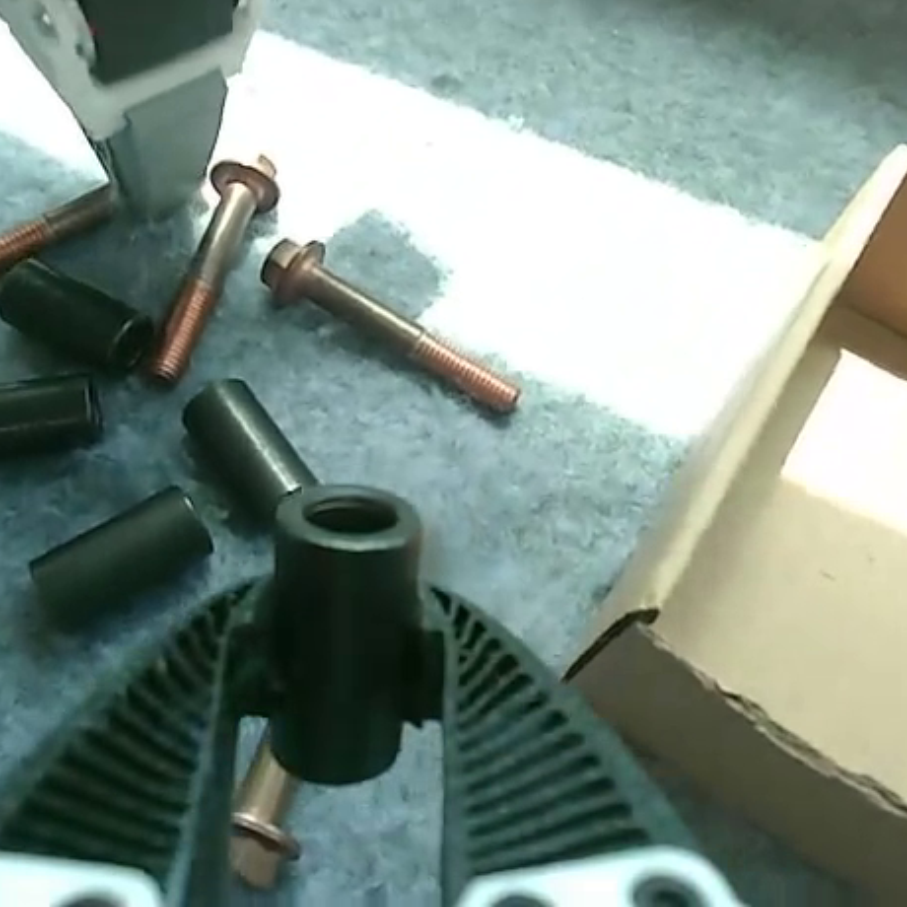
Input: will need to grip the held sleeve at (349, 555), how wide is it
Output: 0.020 metres
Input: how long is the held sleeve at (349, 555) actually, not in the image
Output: 0.038 metres
